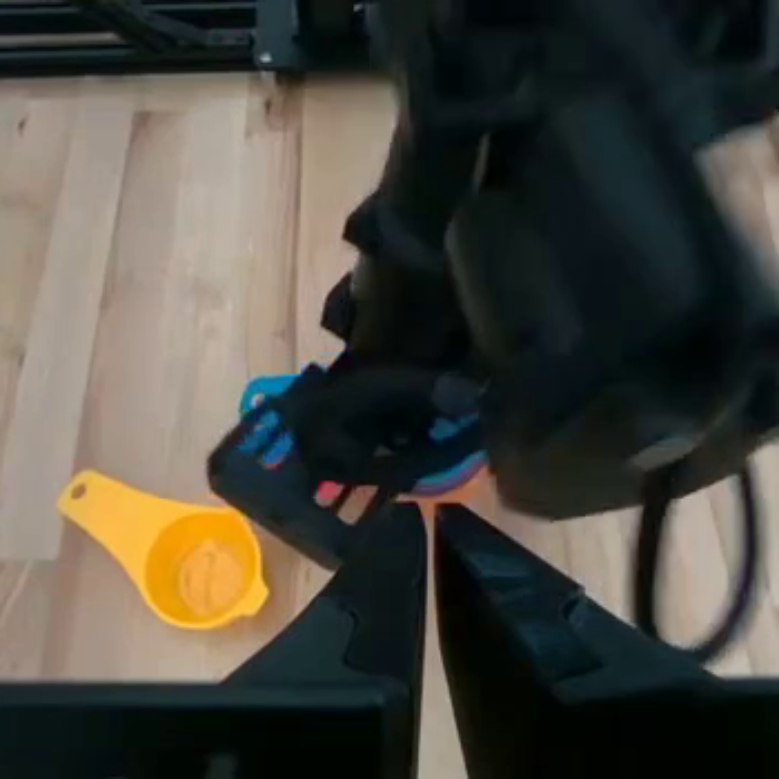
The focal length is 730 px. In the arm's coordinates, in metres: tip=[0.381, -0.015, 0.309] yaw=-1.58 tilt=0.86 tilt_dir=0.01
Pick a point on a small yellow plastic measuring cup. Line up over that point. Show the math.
Small yellow plastic measuring cup: at (185, 548)
Spot straight below the gripper: (396, 725)
Gap right in the image: about -0.120 m
Gap up in the image: about 0.092 m
Image right, in the arm's axes = (cos(yaw), sin(yaw)) = (cos(-1.58), sin(-1.58)) = (-0.009, -1.000)
Image up, in the arm's axes = (-sin(yaw), cos(yaw)) = (1.000, -0.009)
Move = gap right * image right + gap up * image up = -0.120 * (-0.009, -1.000) + 0.092 * (1.000, -0.009) = (0.093, 0.119) m
Target = tip + move = (0.381, -0.015) + (0.093, 0.119) = (0.474, 0.104) m
Distance to move = sqrt(0.093^2 + 0.119^2) = 0.151 m
Lined up already (within 0.02 m)? 0.151 >= 0.02, so no
